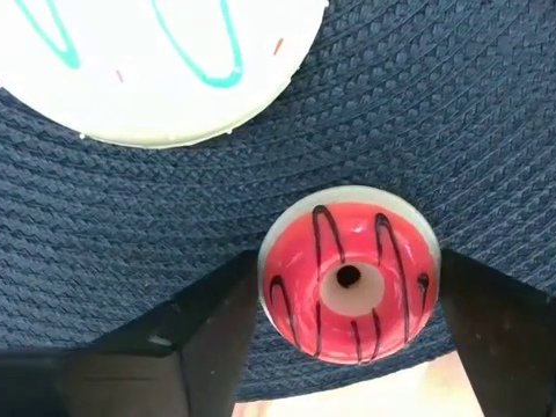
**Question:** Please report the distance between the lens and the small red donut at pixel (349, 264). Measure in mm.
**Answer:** 91

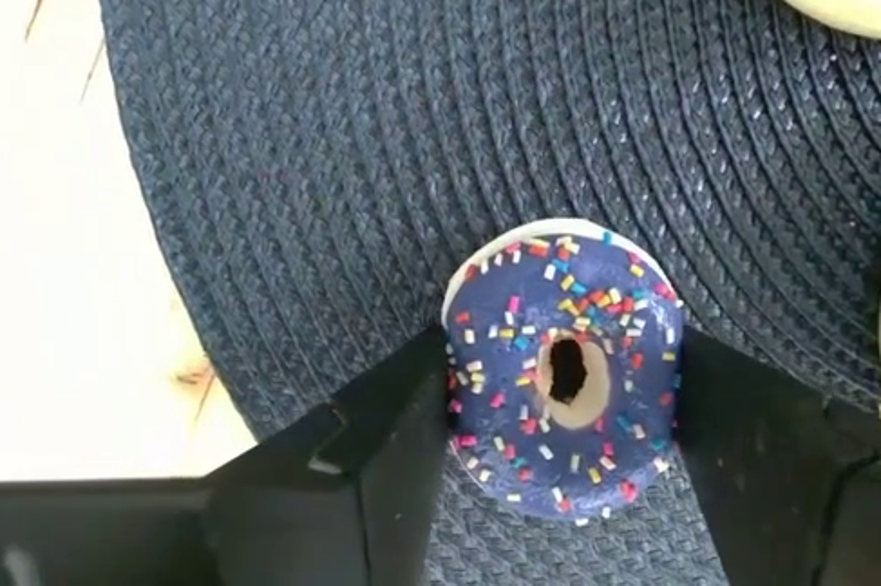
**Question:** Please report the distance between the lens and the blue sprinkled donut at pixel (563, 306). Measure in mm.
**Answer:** 95

